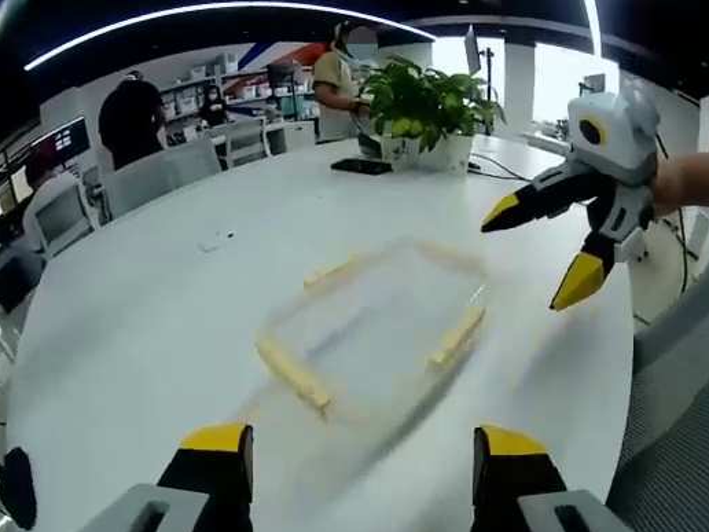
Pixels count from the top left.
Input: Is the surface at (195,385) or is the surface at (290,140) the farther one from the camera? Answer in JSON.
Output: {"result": "surface at (290,140)"}
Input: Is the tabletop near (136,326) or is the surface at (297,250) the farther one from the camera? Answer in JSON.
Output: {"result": "surface at (297,250)"}
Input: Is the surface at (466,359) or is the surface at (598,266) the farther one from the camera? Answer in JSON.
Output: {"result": "surface at (466,359)"}
